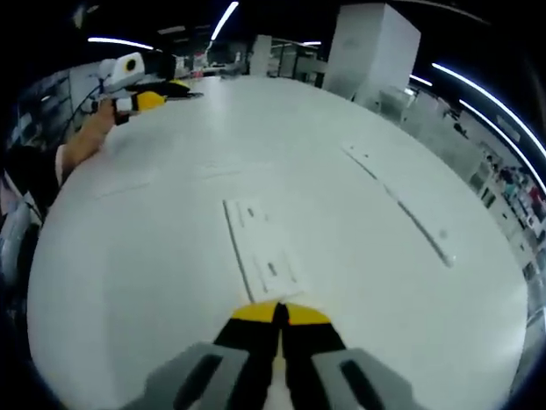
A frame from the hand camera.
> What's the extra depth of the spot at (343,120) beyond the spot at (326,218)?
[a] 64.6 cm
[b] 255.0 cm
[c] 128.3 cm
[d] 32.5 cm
d
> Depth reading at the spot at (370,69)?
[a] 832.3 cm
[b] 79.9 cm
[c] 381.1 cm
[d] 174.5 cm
d
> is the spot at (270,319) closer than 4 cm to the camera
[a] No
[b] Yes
a
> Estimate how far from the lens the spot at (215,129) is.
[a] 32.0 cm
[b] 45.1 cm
a
